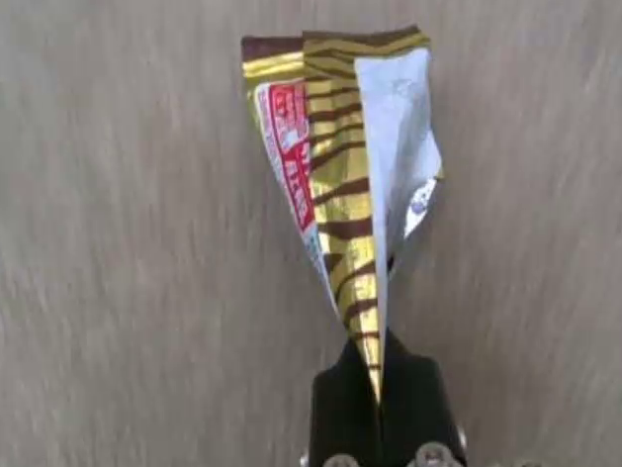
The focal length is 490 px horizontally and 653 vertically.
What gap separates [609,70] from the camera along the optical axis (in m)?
0.142

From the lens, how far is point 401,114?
0.105 meters

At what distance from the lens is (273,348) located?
137 mm

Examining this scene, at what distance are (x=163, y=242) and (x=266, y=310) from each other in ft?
0.114

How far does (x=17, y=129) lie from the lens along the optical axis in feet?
0.525

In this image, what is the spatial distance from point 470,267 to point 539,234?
21 millimetres

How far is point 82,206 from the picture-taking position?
152 mm

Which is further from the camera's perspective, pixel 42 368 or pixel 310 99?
pixel 42 368

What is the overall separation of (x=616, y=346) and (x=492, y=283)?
0.036 m

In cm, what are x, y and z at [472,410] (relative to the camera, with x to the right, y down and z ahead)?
(4.4, 3.6, 12.8)

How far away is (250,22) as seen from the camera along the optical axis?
0.519ft

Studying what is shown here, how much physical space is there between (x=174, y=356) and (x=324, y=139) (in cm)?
6.9

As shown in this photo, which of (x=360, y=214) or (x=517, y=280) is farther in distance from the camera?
(x=517, y=280)

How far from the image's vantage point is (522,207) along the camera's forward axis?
0.446 ft

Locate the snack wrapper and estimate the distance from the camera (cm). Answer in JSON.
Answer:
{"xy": [352, 187], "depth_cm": 10.2}

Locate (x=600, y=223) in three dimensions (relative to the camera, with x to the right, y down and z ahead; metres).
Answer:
(0.083, -0.002, 0.133)

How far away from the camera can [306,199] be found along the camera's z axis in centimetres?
10.5
